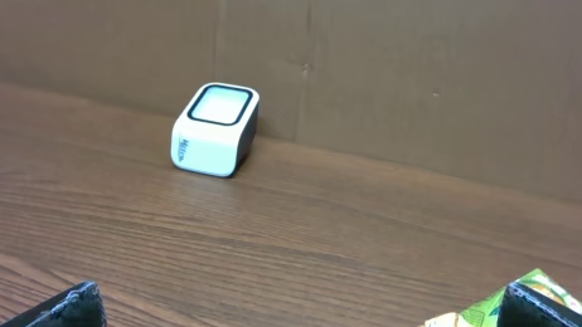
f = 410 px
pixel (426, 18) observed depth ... 52.5 centimetres
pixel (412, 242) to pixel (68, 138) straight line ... 48.6 centimetres
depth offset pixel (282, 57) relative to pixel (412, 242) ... 16.3 centimetres
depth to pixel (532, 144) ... 54.6 centimetres
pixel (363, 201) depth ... 50.9 centimetres
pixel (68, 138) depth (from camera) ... 58.5 centimetres
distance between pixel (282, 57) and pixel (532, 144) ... 37.0 centimetres
